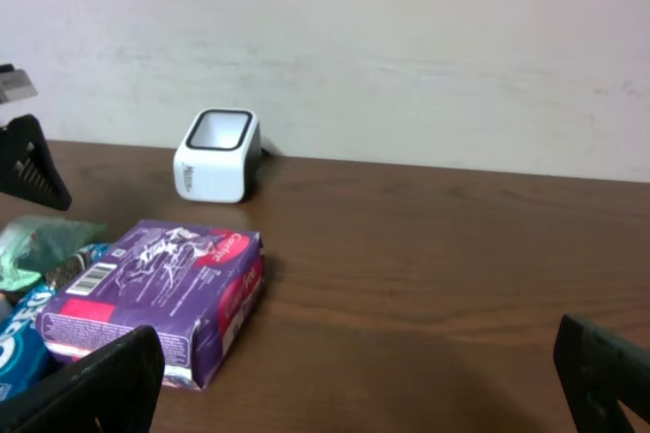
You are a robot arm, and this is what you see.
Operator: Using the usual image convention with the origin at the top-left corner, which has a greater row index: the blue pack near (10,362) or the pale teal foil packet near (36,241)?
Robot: the blue pack
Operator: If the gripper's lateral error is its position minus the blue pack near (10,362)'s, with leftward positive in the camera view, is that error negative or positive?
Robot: negative
